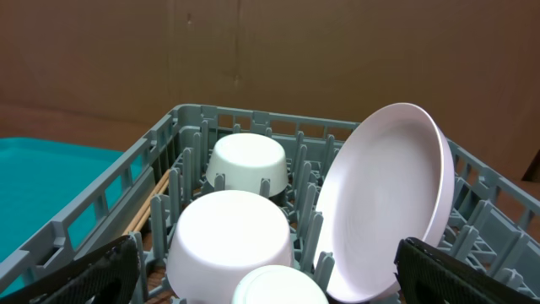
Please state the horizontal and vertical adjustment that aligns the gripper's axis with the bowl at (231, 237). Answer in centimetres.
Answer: You'd move 3.0 cm left and 8.6 cm down.
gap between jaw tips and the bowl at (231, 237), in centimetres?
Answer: The gap is 13.6 cm.
